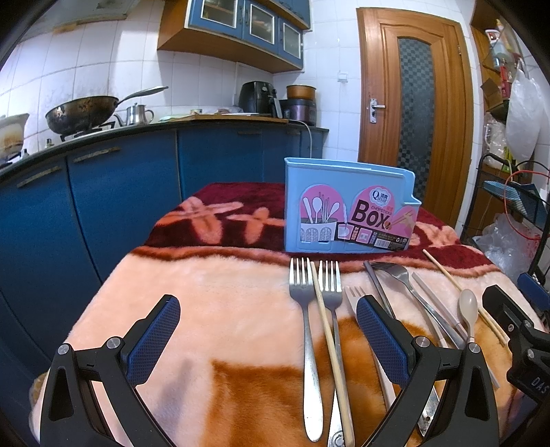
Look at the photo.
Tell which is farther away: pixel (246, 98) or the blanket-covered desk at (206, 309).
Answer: pixel (246, 98)
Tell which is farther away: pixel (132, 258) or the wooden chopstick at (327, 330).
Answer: pixel (132, 258)
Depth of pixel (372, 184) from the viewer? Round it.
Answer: 22 cm
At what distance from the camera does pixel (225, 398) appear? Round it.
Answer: 10 cm
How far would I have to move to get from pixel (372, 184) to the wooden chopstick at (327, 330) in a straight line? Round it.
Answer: 16 cm
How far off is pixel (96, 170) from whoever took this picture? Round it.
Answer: 42 cm
